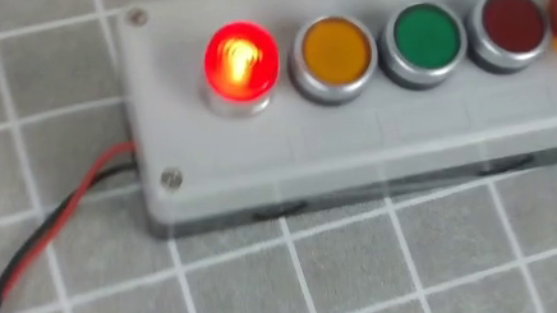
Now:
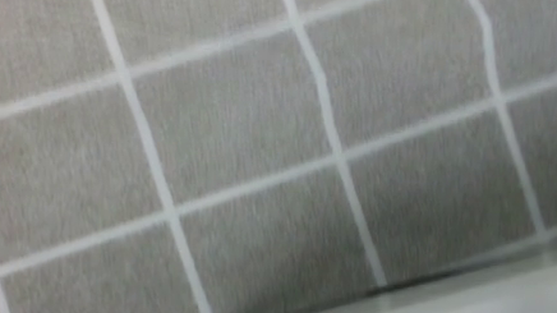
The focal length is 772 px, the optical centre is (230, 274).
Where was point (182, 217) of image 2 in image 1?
[108, 16]
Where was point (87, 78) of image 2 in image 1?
out of view
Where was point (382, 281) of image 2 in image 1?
hidden
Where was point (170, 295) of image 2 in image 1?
[98, 60]
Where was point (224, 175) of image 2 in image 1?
out of view
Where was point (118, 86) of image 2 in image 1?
out of view
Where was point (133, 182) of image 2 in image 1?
out of view
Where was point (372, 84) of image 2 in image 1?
out of view
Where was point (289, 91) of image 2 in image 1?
out of view
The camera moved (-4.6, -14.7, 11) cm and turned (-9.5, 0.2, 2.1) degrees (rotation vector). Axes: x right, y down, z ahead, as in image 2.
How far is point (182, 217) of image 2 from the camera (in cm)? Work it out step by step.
In image 1: (108, 16)
Lens distortion: small
With the camera's turn undone = (108, 16) rotated by (9.5, -0.2, -2.1) degrees = (84, -131)
Parallax in y = -131 - 217 = -348 px
Pixels from centre = -131 - 274 = -405 px
Depth = (focal length × move down - pixels from centre × move ahead) / parallax = (772 × (-14.7) - (-405) × 11) / (-348) = (-11348.4 - (-4455)) / (-348) = -6893.4 / (-348) = 19.8 cm
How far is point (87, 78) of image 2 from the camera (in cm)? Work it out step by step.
In image 1: out of view, so can't triangulate
Depth by eye ≈ 19.9 cm
